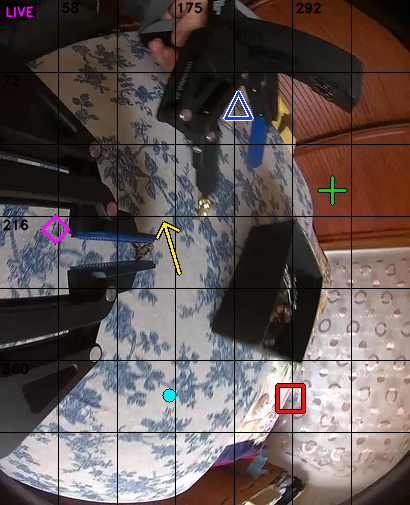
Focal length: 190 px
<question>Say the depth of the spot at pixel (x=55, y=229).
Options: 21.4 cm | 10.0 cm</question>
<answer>10.0 cm</answer>
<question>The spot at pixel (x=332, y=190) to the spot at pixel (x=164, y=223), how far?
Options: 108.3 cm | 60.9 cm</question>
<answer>108.3 cm</answer>
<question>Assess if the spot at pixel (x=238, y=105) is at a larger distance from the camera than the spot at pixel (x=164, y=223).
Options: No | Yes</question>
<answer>Yes</answer>
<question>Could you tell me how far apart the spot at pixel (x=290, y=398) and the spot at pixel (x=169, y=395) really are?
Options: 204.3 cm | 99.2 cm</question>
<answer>204.3 cm</answer>
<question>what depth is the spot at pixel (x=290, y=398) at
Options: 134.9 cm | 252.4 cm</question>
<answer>134.9 cm</answer>
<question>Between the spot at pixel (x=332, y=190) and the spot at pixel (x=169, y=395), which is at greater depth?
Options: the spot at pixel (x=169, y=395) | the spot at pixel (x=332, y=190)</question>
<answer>the spot at pixel (x=332, y=190)</answer>
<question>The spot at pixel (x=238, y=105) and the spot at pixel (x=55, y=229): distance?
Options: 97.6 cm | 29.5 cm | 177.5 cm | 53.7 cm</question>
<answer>29.5 cm</answer>
